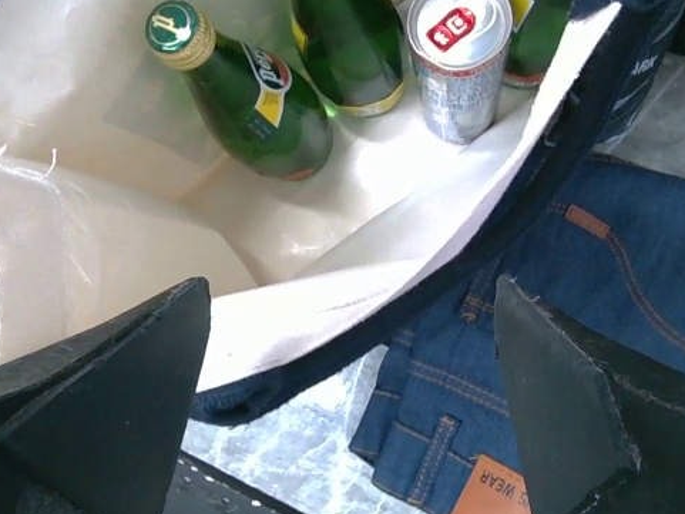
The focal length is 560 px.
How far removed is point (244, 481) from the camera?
0.41 meters

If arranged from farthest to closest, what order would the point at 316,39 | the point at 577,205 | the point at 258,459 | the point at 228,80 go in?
the point at 258,459 → the point at 577,205 → the point at 316,39 → the point at 228,80

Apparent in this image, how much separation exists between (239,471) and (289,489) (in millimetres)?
38

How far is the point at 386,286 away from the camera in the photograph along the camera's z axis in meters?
0.18

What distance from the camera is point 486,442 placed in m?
0.35

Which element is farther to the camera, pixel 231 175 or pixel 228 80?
pixel 231 175

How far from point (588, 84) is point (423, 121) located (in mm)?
194

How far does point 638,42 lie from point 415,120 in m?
0.23

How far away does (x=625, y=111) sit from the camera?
0.30 m

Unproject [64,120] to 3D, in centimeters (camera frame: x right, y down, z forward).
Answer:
(-12.8, -6.3, 26.0)

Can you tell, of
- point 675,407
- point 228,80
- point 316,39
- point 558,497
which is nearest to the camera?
point 675,407

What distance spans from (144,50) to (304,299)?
0.17 meters

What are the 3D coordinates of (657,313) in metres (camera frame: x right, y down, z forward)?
(0.192, 0.035, 0.335)

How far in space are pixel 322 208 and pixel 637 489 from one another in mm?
352

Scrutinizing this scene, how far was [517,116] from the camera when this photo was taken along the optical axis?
0.36 m

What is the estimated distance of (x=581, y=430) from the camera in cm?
8.7

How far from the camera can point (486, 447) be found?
35.0cm

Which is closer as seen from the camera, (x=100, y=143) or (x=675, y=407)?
(x=675, y=407)

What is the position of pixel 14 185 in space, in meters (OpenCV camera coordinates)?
(-0.111, -0.024, 0.192)

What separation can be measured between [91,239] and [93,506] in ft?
0.51

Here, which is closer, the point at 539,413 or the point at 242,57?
the point at 539,413

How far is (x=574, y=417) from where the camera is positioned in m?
0.09

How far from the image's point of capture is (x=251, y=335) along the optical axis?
0.18 metres
